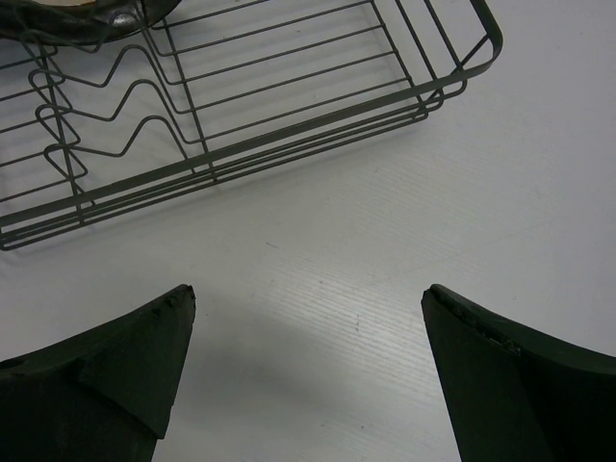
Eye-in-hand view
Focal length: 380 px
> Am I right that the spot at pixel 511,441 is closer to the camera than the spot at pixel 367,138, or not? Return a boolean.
True
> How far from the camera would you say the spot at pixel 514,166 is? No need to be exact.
Roughly 0.34 m.
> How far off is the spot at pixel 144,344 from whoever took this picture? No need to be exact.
Roughly 0.10 m.
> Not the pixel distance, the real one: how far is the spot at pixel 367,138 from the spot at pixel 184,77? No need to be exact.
Roughly 0.18 m.
